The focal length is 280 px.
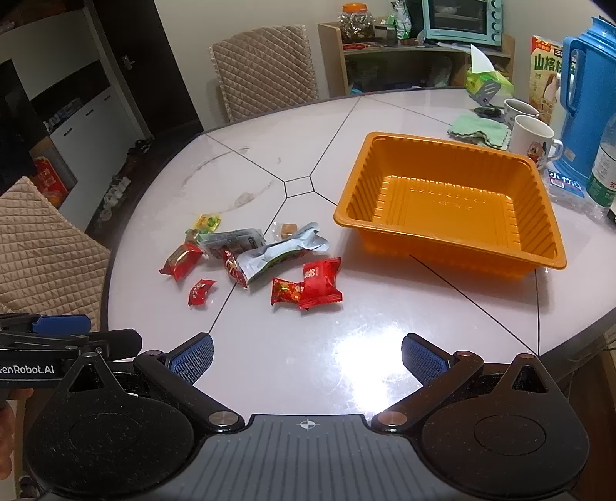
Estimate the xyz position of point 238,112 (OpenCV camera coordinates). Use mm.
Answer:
(-315, -705, 1165)

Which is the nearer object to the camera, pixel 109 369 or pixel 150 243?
pixel 109 369

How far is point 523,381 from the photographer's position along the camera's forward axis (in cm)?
6.8

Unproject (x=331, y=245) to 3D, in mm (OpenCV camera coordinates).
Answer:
(31, -27, 371)

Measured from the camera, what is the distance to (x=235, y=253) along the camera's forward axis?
36.6 cm

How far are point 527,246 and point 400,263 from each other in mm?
179

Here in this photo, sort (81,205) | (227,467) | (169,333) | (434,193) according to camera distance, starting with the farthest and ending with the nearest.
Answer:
(81,205), (434,193), (169,333), (227,467)

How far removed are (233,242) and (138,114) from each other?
3184 mm

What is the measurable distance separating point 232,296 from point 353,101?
59.0 centimetres

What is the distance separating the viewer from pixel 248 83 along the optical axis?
107.3cm

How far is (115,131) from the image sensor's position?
2148 mm

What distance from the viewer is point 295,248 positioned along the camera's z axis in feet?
1.14

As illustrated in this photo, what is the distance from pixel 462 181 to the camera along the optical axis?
1.271 feet

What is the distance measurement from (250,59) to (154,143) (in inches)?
85.05

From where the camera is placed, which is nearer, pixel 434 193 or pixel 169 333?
pixel 169 333

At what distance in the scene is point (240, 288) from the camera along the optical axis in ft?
1.17

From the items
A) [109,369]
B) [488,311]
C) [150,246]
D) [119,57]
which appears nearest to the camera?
[109,369]

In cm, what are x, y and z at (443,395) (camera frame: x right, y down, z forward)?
(3.5, 3.4, 6.3)

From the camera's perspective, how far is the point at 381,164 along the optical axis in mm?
418

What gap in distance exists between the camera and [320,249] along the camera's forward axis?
0.35 metres

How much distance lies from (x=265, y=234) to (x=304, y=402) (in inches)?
9.29

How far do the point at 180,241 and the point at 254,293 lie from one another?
0.18 m

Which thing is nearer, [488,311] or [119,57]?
[488,311]
